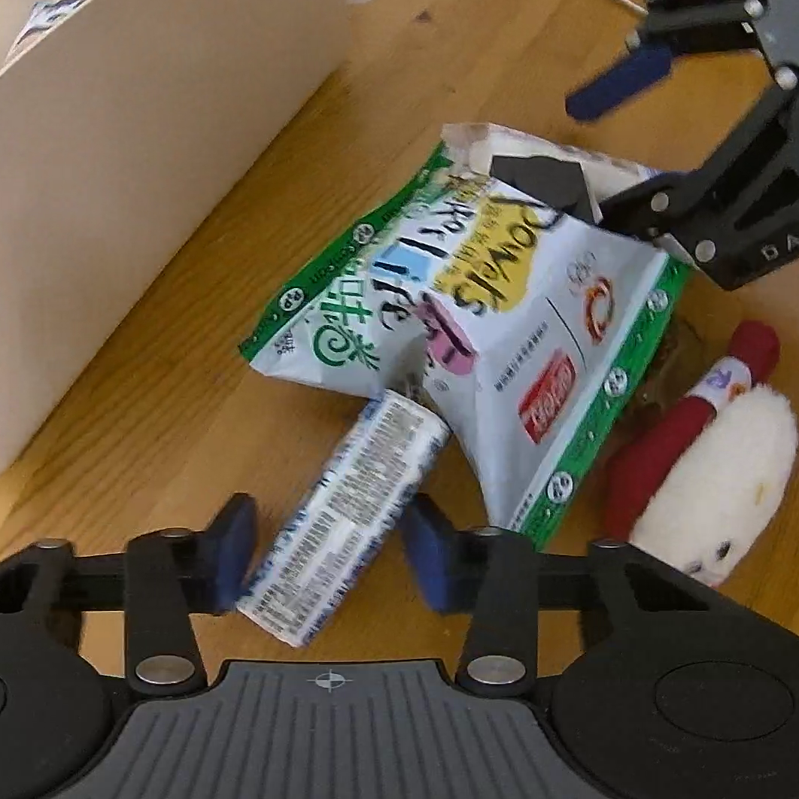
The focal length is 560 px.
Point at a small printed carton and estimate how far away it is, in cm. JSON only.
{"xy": [344, 524], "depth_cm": 11.9}
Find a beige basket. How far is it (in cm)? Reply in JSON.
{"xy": [70, 196], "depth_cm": 13.0}
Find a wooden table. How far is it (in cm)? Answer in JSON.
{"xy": [153, 407], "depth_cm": 18.2}
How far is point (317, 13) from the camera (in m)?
0.19
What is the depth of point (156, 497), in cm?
17.0
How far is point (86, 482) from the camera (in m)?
0.17
